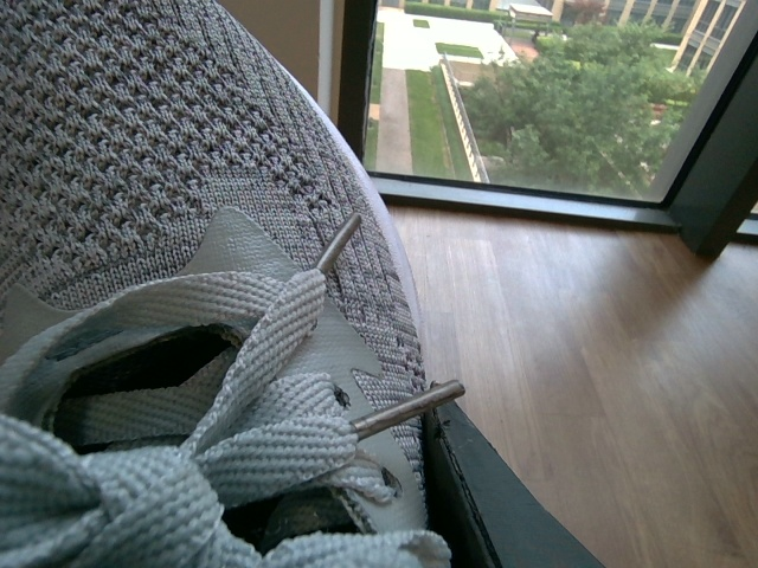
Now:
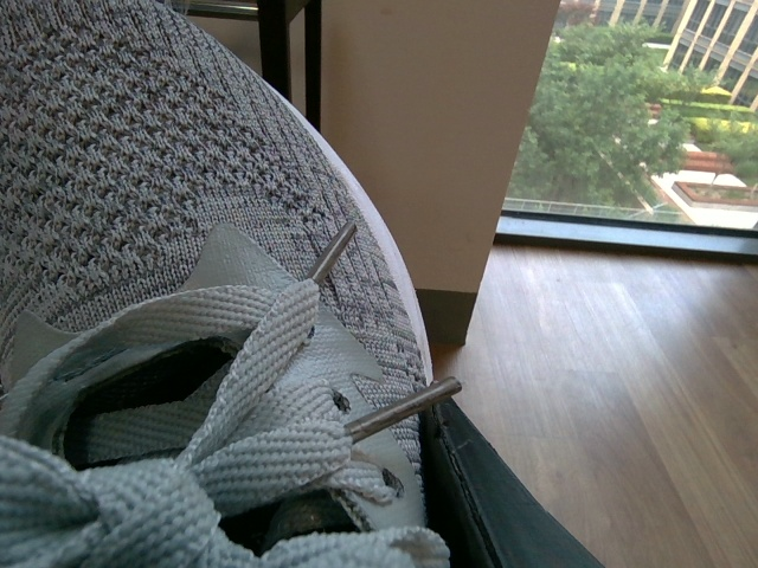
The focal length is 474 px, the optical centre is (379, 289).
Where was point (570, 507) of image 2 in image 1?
[559, 505]
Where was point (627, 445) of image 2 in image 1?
[618, 445]
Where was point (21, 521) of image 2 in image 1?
on the gripper
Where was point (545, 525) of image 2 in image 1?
on the gripper
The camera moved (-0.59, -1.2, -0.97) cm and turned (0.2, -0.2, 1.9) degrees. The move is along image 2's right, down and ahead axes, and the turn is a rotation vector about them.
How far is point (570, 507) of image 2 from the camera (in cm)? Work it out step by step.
Match in image 1: (559, 505)
Lens distortion: small
Corrected for the turn = (559, 505) rotated by (-0.2, 0.2, -1.9) degrees = (568, 501)
Shift in y = 501 - 507 = -6 px, too small to triangulate
Depth by eye ≈ 64.2 cm
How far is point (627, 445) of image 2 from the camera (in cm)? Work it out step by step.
Match in image 1: (618, 445)
Lens distortion: small
Corrected for the turn = (618, 445) rotated by (-0.2, 0.2, -1.9) degrees = (625, 439)
Shift in y = 439 - 445 = -6 px, too small to triangulate
Depth by eye ≈ 73.2 cm
